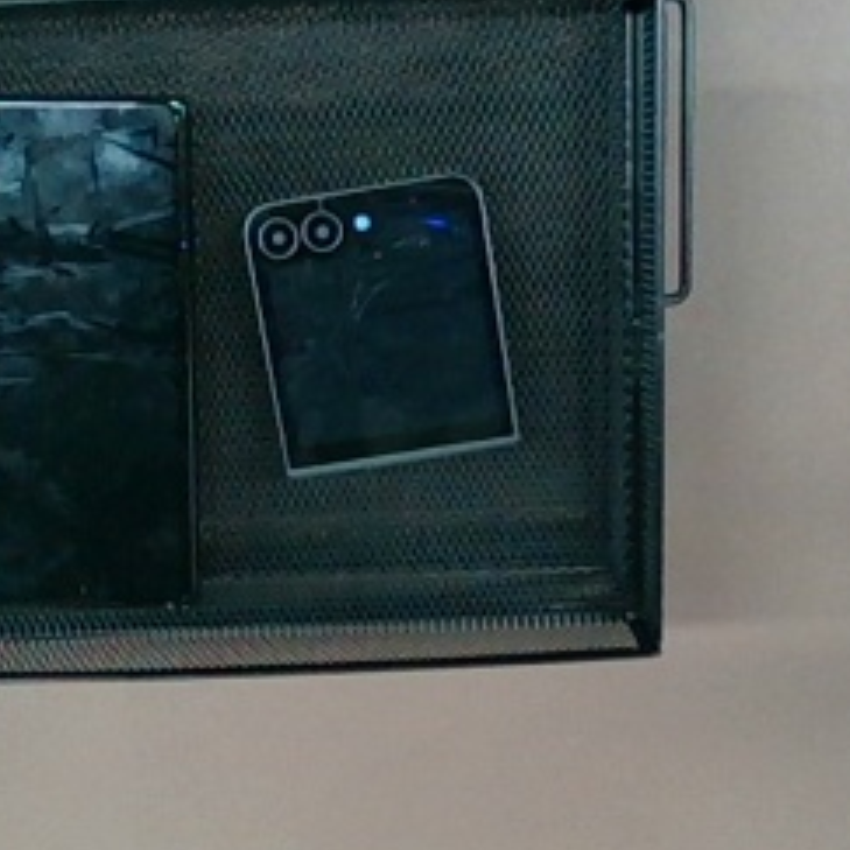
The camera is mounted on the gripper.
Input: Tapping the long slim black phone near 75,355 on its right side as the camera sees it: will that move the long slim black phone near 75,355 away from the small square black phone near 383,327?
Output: yes
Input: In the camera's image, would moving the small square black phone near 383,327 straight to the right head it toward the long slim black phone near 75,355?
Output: no
